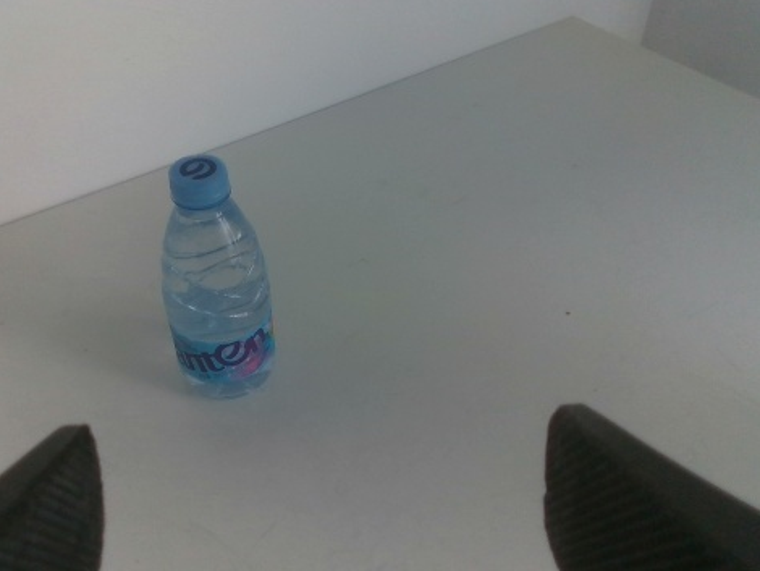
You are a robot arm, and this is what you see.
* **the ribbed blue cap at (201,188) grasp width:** 31 mm.
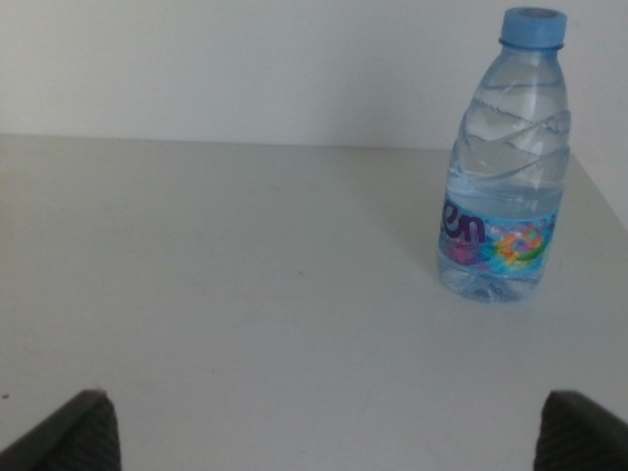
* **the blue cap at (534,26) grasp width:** 30 mm.
